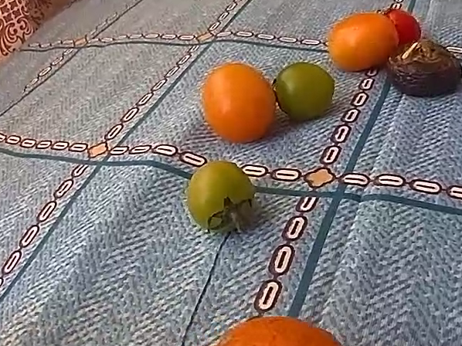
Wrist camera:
Input: On screen, relative to the lone green tomato at (219, 195), is the dark wrinkled fruit at (427, 68) up or down?
Output: up
Input: Imagine someone sliding the dark wrinkled fruit at (427, 68) over to the lone green tomato at (219, 195). Right or left, in the image?
Output: left
Input: What vertical direction in the picture is the lone green tomato at (219, 195) from the orange fruit at (238, 103), up or down?
Output: down
Input: In relation to the dark wrinkled fruit at (427, 68), is the orange fruit at (238, 103) right or left in the image?
Output: left
Input: Is the lone green tomato at (219, 195) small enough across to fit between gripper fingers set to 0.05 m?
Output: yes
